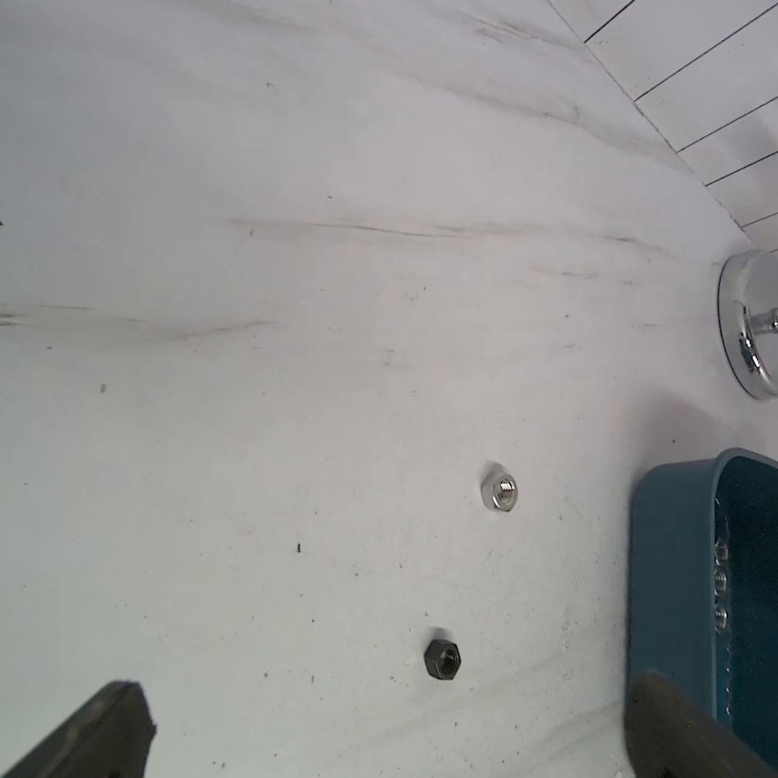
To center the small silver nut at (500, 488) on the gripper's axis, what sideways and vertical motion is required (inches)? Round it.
right 3 in, then down 4 in

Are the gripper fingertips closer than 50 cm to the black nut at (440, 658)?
yes

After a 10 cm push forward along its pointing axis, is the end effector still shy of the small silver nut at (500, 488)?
yes

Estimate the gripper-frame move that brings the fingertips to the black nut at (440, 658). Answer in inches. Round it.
right 2 in, then down 6 in, then forward 5 in

